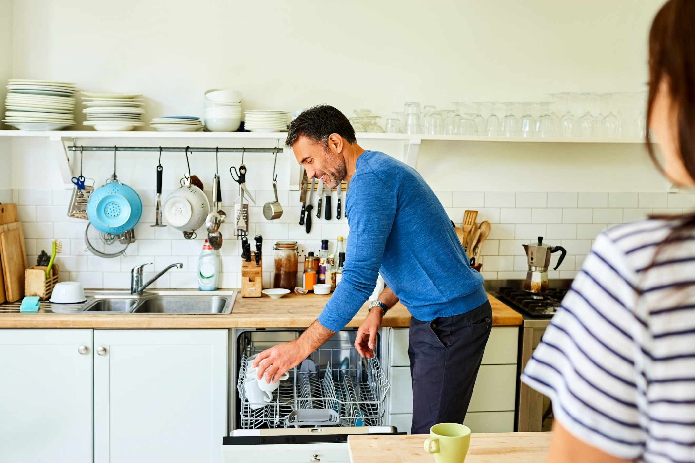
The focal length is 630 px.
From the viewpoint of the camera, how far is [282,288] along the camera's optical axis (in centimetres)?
317

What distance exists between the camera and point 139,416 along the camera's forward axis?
2629 mm

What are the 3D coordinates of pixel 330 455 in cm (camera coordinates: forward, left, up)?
(168, 5, -60)

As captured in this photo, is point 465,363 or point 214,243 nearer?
point 465,363

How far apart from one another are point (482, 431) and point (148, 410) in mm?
1445

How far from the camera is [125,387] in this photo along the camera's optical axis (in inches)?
103

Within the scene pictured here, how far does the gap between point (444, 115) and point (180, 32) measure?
1383 millimetres

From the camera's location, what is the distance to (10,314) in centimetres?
264

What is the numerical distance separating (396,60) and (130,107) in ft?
4.38

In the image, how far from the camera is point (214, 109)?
9.72 feet

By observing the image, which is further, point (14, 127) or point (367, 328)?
point (14, 127)

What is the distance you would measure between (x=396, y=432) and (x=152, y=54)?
88.9 inches

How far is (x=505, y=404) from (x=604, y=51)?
1910 mm

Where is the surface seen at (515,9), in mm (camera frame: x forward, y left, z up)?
(3236, -870, 1149)

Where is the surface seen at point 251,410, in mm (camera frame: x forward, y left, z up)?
(2484, 380, -710)

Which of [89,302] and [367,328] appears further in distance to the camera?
[89,302]

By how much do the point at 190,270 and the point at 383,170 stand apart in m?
1.54

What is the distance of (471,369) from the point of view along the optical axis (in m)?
2.20

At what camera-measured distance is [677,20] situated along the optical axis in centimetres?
60

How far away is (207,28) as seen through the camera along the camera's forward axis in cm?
312

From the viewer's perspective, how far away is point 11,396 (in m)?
2.59
